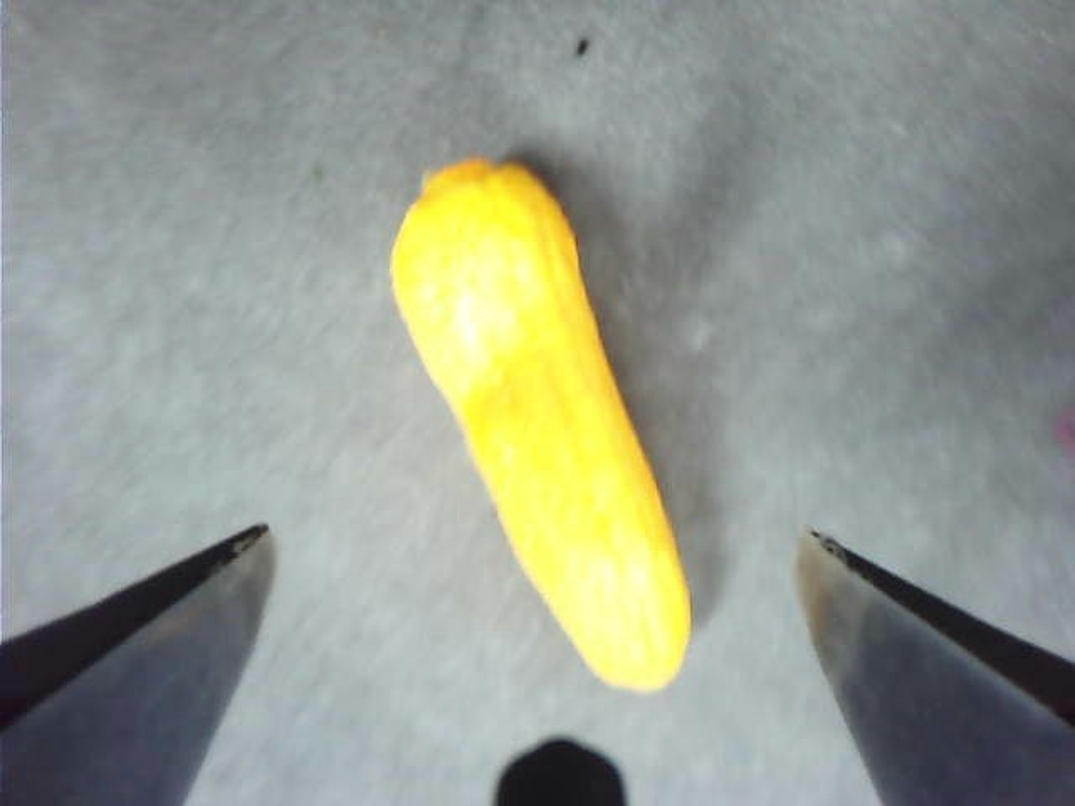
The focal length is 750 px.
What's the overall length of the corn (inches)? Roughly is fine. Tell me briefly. 5 inches end to end.
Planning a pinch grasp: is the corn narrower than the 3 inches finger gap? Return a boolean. true
